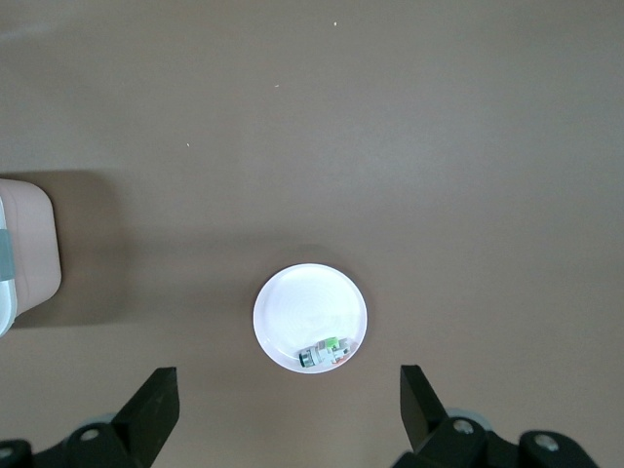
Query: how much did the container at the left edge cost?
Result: can't tell from the photo
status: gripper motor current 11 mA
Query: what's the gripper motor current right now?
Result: the gripper motor current is 11 mA.
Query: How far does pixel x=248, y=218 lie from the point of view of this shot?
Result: Somewhere near 608 mm.
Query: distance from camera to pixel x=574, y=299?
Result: Around 617 mm.
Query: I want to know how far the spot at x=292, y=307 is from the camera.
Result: 620 mm, roughly.
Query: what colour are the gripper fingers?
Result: black
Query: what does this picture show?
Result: a round white dish with a small white and green item on it, a pale container at the left edge and two black gripper fingers at the bottom, all over a plain greyish-brown surface.
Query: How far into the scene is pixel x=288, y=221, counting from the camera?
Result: 608 mm from the camera.
